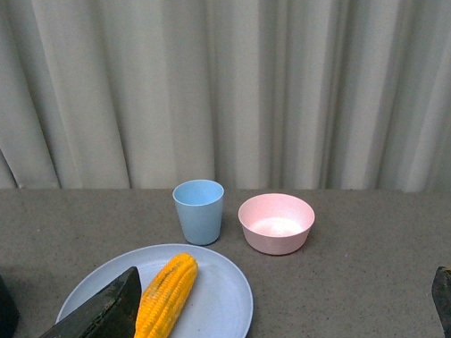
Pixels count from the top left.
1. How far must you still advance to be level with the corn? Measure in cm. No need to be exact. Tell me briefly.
21 cm in the pointing direction.
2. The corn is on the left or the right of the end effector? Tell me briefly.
Left, judging by the image.
